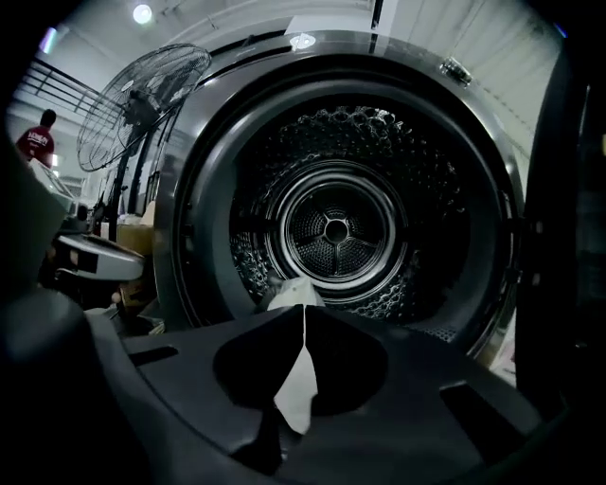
> Taking depth into account, what's the distance between point x=326, y=232 and the perforated drum at x=336, y=228? Reply in plain English.
Somewhere around 4.6 cm.
> Along the viewing direction, how far away is the perforated drum at x=336, y=228? Reply in plain English.
Roughly 58.7 cm.
> Estimate the camera's range to point x=304, y=215. Reply in plain English.
Somewhere near 60.3 cm.
> Depth reading at point x=311, y=170? Reply in plain English.
I'd say 53.4 cm.
> Point x=326, y=232: less than 140 cm from camera?
Yes
